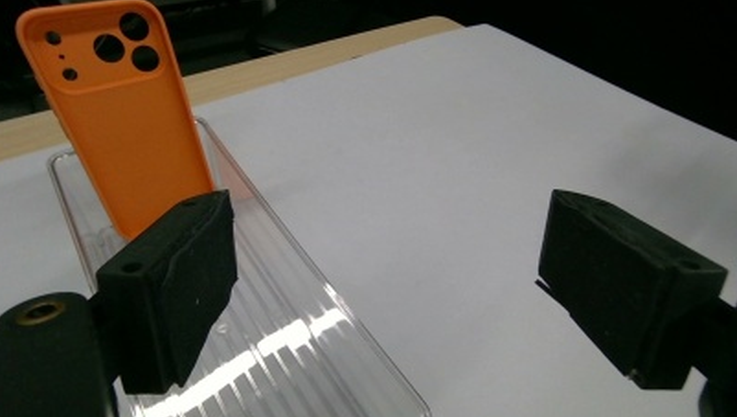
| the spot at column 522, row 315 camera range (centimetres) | 29 |
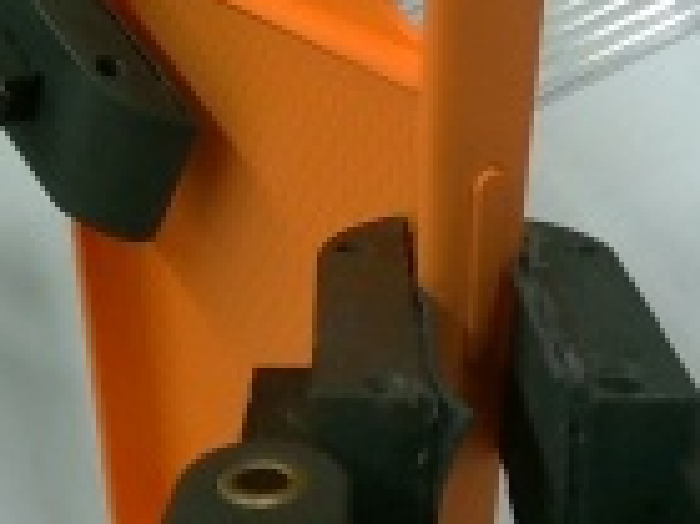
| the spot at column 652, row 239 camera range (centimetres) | 29 |
